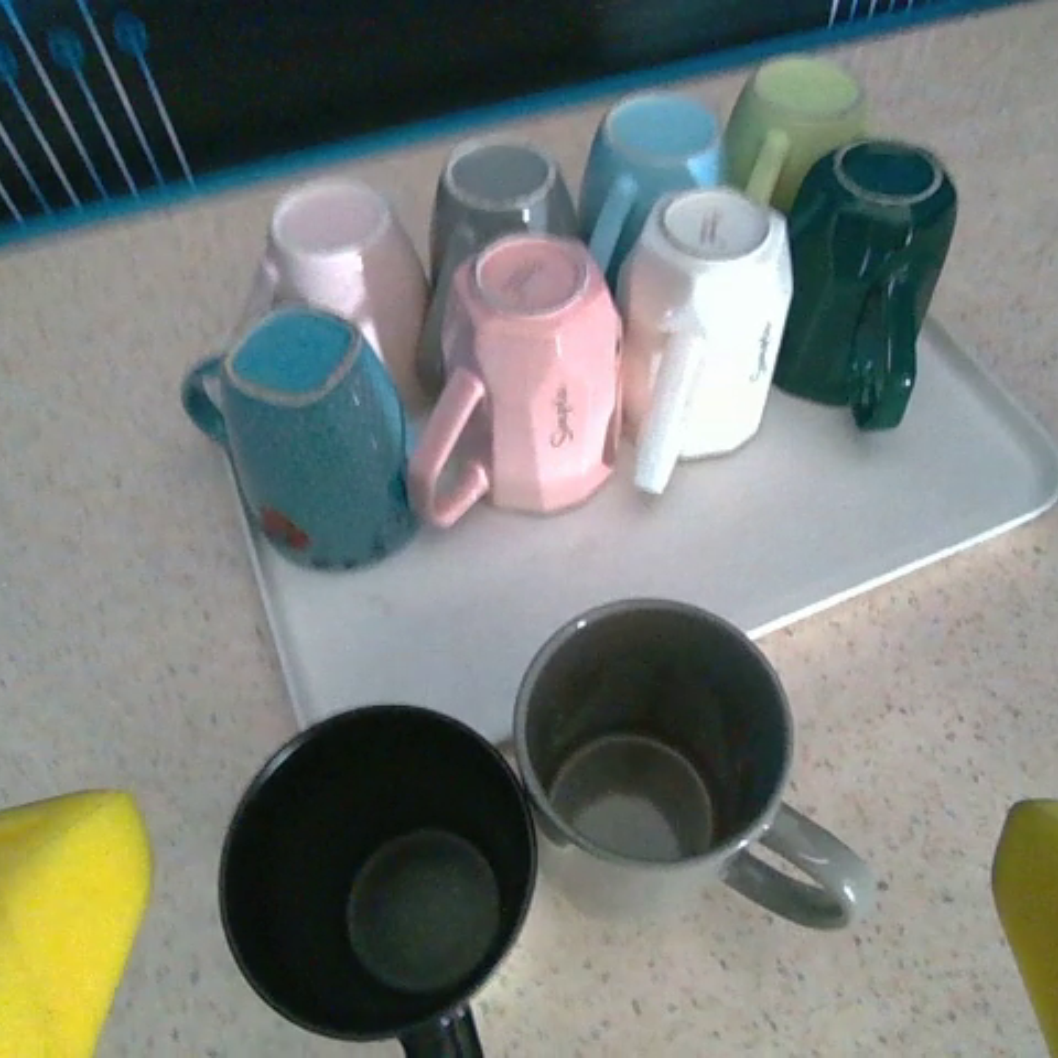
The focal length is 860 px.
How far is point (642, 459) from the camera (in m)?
0.38
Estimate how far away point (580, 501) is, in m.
0.41
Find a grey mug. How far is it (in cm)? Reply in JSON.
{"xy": [655, 739], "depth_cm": 34.4}
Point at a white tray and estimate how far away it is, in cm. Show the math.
Pixel: (514, 598)
Edges: (280, 664), (1044, 427)
Size in pixels = sqrt((1044 - 280)^2 + (664 - 427)^2) = 800 px
Actual size: about 38.3 cm
Depth = focal length * actual size / size in pixels = 860 * 38.3 / 800 = 41.2 cm
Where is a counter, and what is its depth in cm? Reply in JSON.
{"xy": [27, 664], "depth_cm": 37.7}
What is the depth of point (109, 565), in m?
0.40
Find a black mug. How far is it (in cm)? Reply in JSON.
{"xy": [380, 871], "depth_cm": 32.3}
